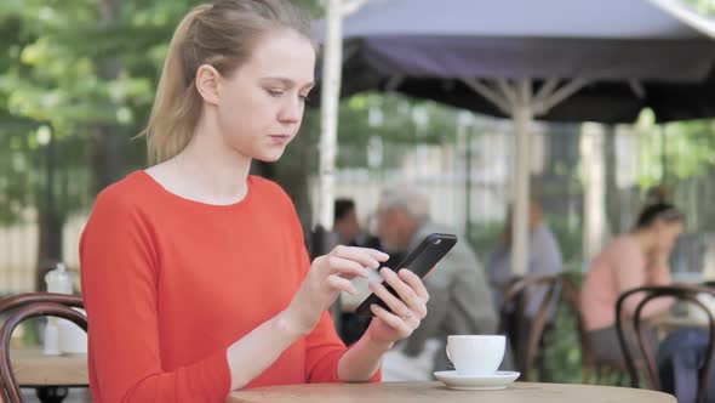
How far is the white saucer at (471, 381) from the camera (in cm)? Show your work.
Opposite edges: (434, 376), (519, 376)
Physical span ≈ 15.0 cm
Span in pixels = 519 - 434 = 85 px
Focal length ≈ 1440 px
Distance = focal length × physical span / span in pixels = 1440 × 15.0 / 85 = 254.1 cm
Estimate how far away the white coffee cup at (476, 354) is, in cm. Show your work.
Opposite edges: (446, 354), (504, 354)
Physical span ≈ 10.5 cm
Span in pixels = 504 - 446 = 58 px
Distance = focal length × physical span / span in pixels = 1440 × 10.5 / 58 = 260.7 cm
